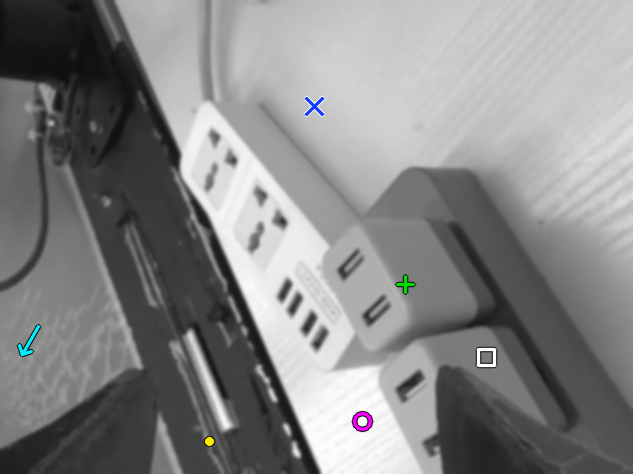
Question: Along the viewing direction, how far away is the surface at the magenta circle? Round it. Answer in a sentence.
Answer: The surface at the magenta circle appears at a camera distance of 33 cm.

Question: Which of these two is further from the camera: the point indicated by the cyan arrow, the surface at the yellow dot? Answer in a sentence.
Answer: Checking the point indicated by the cyan arrow against the surface at the yellow dot, the farther from the camera turns out to be the point indicated by the cyan arrow.

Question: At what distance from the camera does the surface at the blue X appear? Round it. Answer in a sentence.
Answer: The surface at the blue X appears at a camera distance of 36 cm.

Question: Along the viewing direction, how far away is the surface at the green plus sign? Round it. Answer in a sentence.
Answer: From the lens, the surface at the green plus sign is about 22 cm away.

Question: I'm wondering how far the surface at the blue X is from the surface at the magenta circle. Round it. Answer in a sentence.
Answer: The distance separating the surface at the magenta circle and the surface at the blue X is roughly 15 cm.

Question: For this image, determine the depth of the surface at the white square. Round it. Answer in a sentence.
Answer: Measured from the camera, the surface at the white square is 22 cm away.

